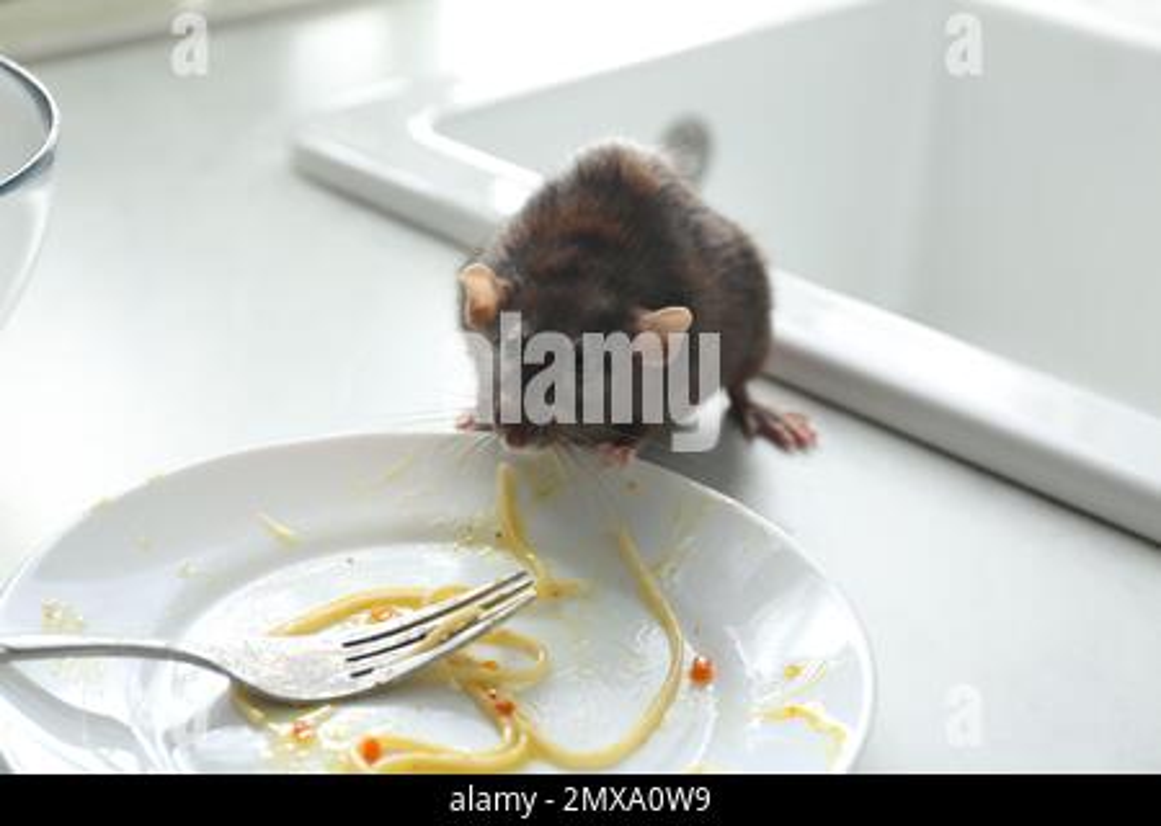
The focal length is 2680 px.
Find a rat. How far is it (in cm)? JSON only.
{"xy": [625, 287], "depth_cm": 73.2}
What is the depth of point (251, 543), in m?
0.671
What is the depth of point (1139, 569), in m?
0.685
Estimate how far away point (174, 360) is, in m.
0.777
